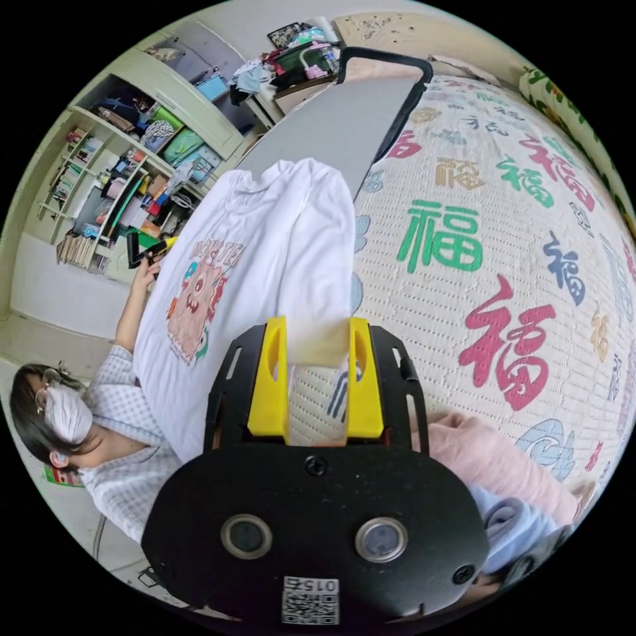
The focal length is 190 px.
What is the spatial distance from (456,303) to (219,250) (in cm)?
39.2

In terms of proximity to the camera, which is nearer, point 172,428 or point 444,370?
point 444,370

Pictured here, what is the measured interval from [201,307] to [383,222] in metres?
0.334

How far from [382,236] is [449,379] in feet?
0.591

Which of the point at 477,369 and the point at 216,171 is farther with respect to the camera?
the point at 216,171

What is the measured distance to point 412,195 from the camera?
8.06 inches

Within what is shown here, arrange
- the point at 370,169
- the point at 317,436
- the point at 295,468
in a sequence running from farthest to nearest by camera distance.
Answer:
the point at 370,169, the point at 317,436, the point at 295,468

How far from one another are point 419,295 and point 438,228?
0.093m

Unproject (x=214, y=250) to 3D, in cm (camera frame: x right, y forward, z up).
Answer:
(-21.1, 33.1, 14.4)

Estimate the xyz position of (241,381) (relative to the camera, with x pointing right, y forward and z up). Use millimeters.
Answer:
(-33, 74, -26)

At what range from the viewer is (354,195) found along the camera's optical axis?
23.8 centimetres

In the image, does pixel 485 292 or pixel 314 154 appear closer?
pixel 485 292

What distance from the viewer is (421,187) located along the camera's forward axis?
0.202 metres

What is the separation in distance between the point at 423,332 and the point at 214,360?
0.284m

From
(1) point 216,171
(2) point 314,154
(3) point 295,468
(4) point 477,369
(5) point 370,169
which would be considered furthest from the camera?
(1) point 216,171

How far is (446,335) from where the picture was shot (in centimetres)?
15.9

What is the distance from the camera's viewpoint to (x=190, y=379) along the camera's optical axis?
273 mm

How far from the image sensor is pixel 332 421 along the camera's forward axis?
18.8 cm

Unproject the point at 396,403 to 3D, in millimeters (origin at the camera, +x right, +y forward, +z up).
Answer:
(31, 66, -33)

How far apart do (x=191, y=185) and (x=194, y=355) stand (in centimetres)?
219.7

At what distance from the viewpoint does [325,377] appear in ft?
0.666

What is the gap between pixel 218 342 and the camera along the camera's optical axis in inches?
10.29

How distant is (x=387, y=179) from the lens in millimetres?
227
